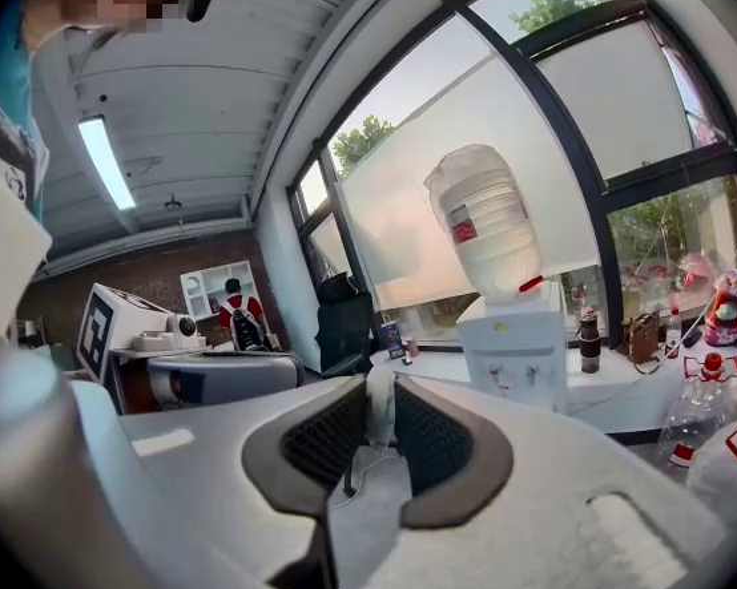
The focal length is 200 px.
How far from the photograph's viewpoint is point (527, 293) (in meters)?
0.486

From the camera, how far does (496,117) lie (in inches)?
27.84

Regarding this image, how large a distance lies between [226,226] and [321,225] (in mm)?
1680

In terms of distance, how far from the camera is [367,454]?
107.5 cm

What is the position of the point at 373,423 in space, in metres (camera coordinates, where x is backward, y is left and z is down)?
(-0.099, -0.002, 0.070)

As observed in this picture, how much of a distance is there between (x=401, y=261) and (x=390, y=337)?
596 mm

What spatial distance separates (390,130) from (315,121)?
815 millimetres

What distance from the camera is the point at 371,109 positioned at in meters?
1.236

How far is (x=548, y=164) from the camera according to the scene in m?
0.638

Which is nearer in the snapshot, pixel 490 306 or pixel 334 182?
pixel 490 306

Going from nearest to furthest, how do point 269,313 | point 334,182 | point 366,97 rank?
point 366,97, point 334,182, point 269,313

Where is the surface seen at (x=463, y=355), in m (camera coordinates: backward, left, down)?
(-1.200, -0.611, 0.404)

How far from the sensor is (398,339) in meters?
1.554

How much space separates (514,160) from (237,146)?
100.18 inches

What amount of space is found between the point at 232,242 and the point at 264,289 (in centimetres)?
89.9

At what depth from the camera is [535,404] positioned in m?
0.448

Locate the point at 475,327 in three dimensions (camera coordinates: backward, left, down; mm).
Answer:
(-536, -309, 100)

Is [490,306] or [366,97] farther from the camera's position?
[366,97]

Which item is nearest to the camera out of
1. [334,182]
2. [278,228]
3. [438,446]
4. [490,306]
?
[438,446]

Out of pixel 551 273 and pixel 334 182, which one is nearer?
pixel 551 273

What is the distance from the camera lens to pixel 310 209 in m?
2.310

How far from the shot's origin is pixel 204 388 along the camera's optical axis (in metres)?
0.100

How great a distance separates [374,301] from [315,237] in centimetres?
115.1
